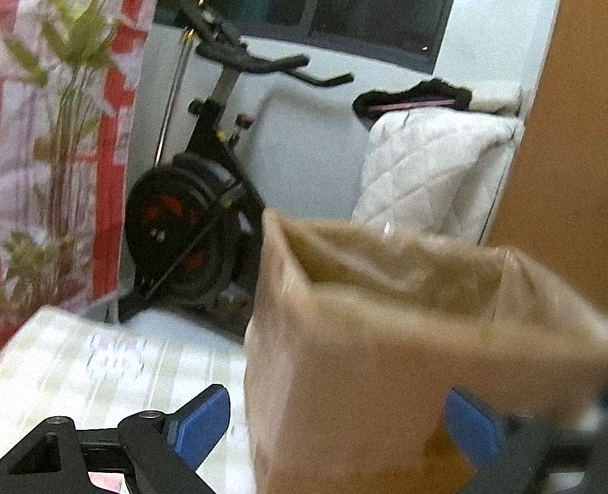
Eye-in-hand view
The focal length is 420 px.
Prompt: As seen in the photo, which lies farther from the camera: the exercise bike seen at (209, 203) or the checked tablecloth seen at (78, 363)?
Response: The farther one is the exercise bike.

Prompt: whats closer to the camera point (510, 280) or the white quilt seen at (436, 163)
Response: Point (510, 280) is the nearer one.

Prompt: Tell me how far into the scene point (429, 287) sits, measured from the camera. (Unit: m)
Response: Around 0.463 m.

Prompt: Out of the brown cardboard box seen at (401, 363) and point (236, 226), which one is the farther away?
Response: Looks like point (236, 226).

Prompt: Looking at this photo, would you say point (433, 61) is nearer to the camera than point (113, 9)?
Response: no

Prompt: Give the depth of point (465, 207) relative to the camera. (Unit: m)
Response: I'd estimate 0.900 m.

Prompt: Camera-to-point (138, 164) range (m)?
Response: Estimated at 1.603 m.

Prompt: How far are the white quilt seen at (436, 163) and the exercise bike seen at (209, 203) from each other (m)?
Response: About 0.717 m apart.

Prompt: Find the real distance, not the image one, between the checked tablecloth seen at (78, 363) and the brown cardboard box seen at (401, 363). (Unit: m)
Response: roughly 0.413 m

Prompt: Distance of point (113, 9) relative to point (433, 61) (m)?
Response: Close to 1.006 m.

